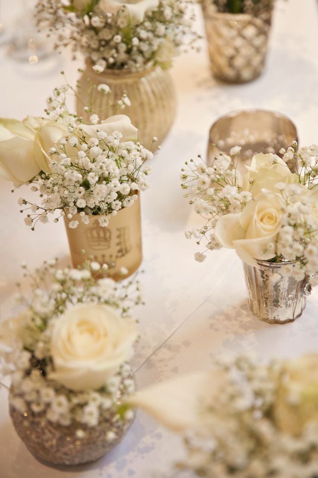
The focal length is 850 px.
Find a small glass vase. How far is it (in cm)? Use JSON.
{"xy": [71, 434], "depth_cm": 62.1}
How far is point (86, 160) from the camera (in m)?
0.700
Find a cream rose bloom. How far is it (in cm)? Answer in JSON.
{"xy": [90, 346], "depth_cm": 60.3}
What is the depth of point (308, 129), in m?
0.971
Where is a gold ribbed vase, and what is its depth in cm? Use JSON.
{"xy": [141, 96], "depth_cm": 88.2}
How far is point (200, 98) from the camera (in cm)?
104.0
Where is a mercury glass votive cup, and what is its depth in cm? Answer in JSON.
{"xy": [250, 134], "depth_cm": 94.7}
